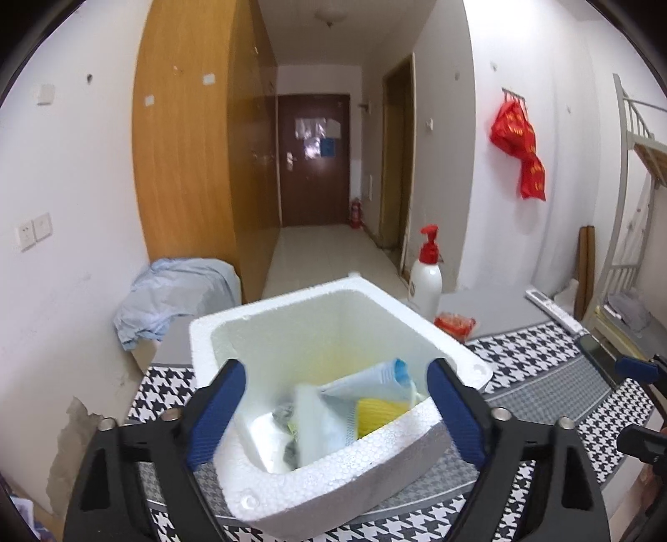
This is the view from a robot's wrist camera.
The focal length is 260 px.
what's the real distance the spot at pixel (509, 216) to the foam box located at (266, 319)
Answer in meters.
1.626 meters
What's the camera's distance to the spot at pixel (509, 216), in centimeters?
127.7 centimeters
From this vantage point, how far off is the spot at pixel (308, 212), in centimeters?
374.7 centimeters
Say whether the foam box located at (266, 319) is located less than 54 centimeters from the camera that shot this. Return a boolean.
true
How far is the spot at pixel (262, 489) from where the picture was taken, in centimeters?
8.6 centimeters
